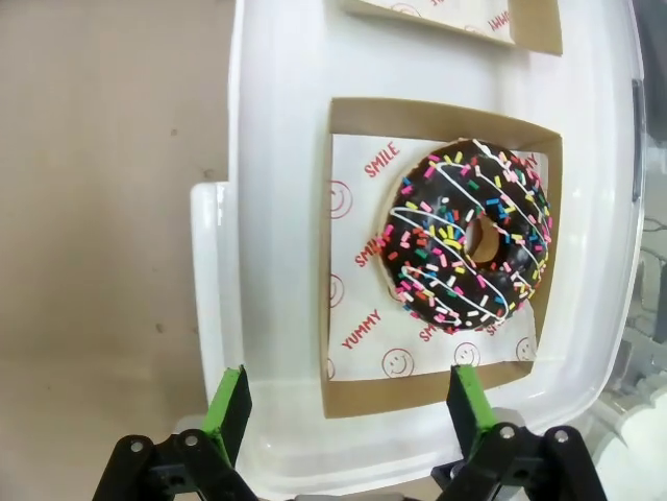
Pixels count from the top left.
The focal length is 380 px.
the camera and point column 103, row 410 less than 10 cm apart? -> Nope.
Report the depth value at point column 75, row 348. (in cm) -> That's 17 cm.
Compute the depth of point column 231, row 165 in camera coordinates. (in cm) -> It's about 15 cm away.
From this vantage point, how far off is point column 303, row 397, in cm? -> Approximately 20 cm.
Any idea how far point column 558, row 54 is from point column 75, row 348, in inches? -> Best guess: 12 in.
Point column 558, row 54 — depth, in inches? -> Around 6 in.
